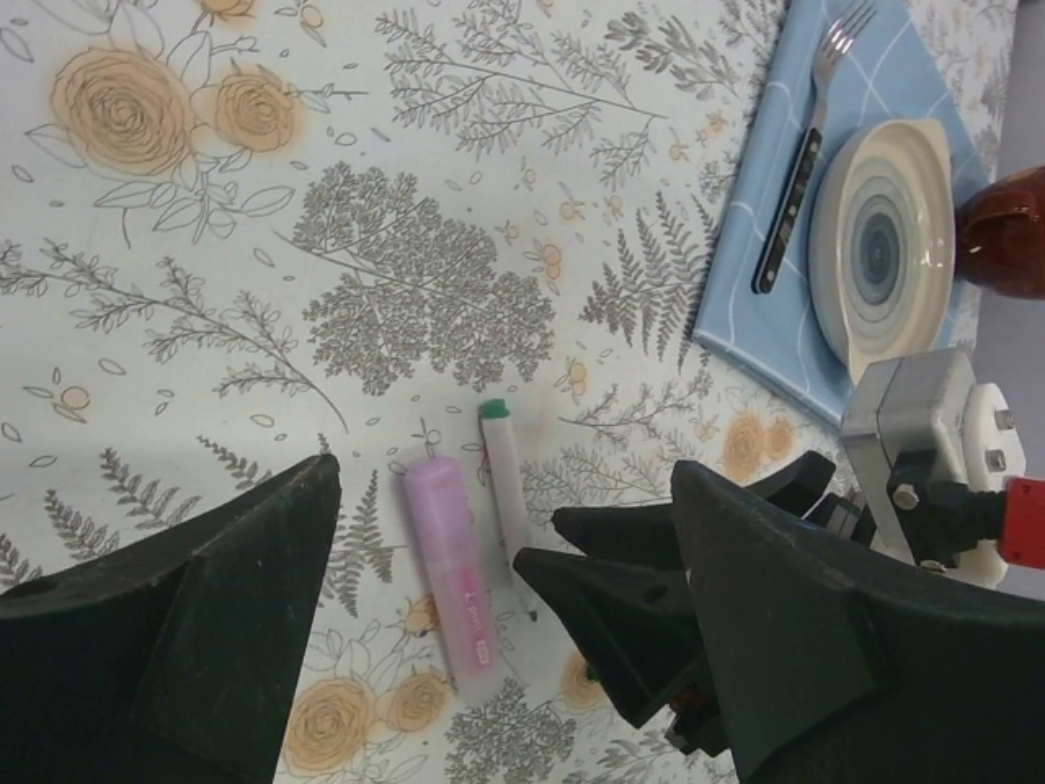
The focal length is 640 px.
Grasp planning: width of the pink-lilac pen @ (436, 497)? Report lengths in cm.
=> 2.3 centimeters
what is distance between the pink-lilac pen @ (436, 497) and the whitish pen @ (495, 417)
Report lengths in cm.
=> 5.0 centimeters
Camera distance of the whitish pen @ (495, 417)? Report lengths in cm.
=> 29.2 centimeters
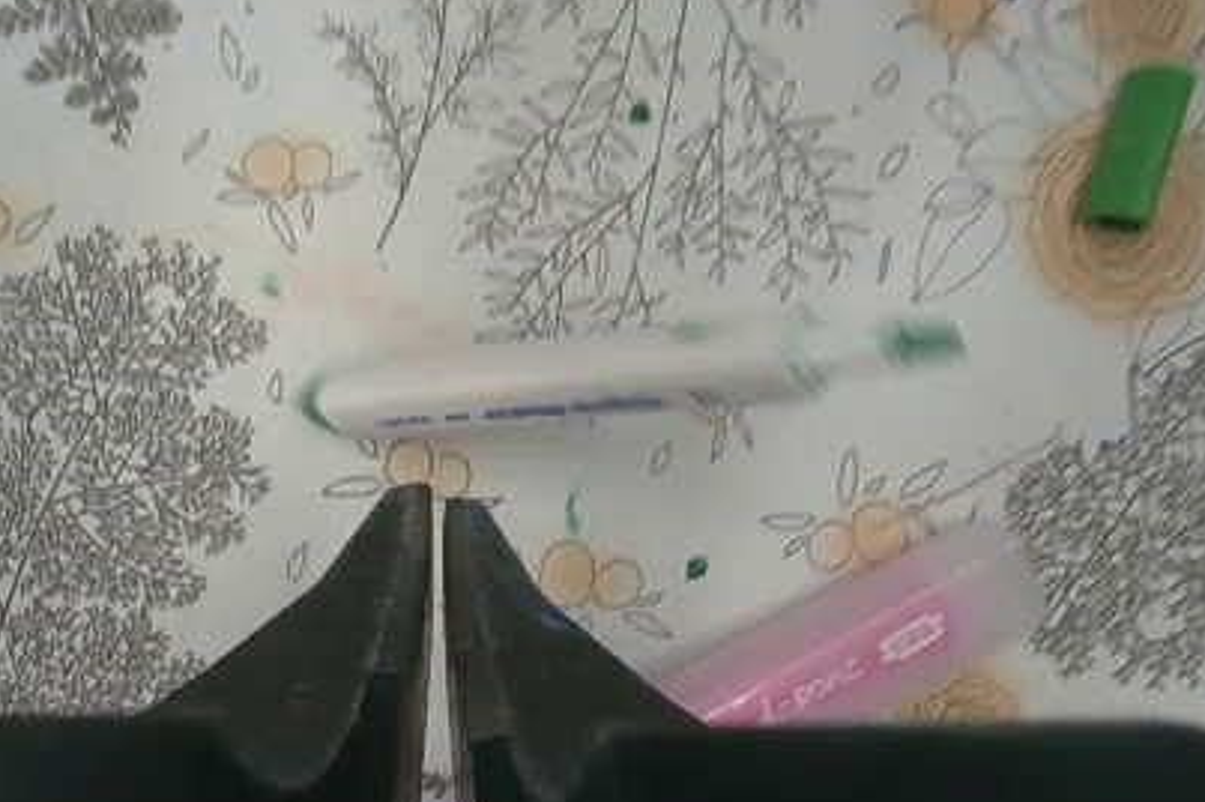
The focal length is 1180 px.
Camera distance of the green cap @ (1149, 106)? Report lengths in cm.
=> 21.7 centimeters
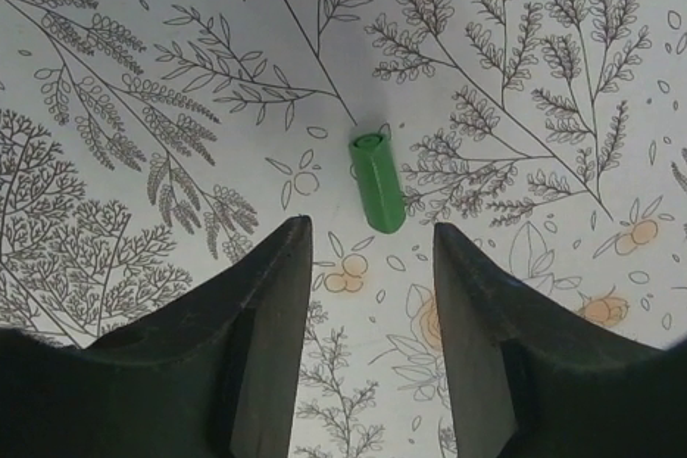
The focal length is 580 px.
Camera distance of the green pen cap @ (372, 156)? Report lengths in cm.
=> 17.3 centimeters
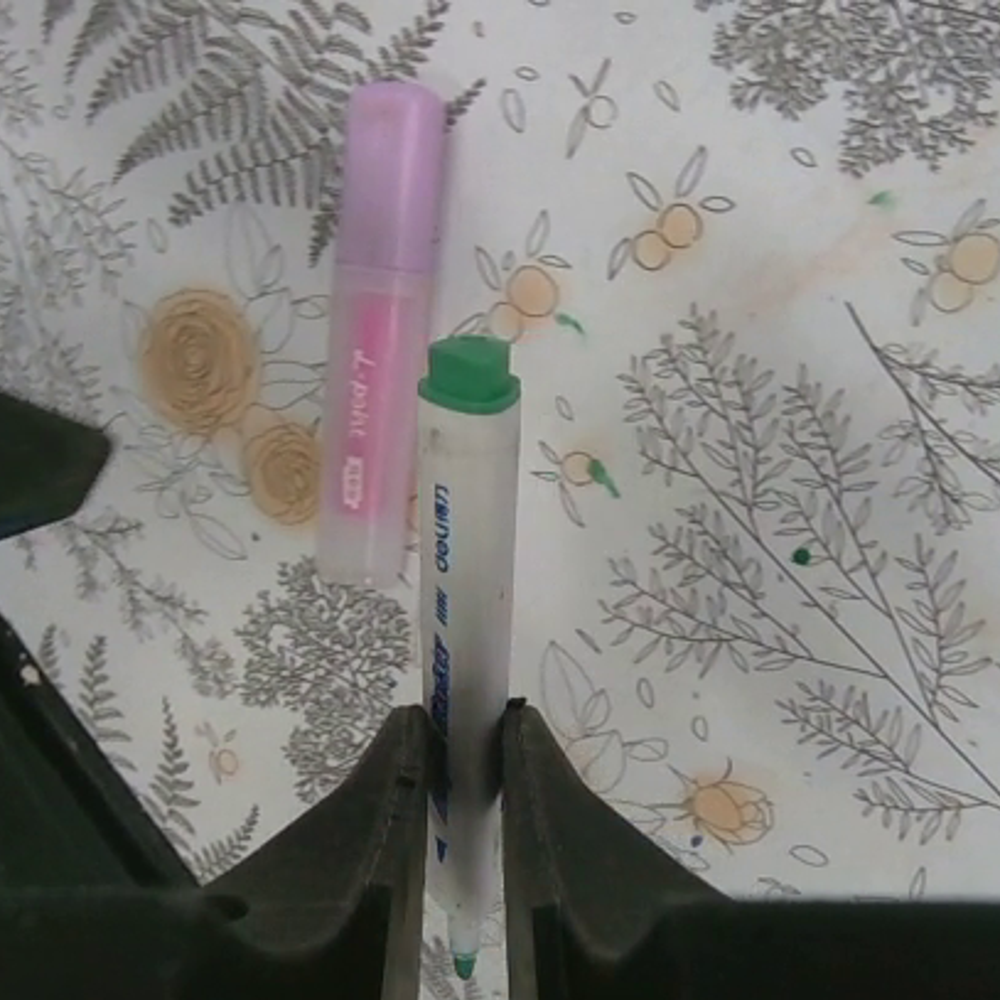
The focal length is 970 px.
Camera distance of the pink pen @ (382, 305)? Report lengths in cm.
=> 22.5 centimeters
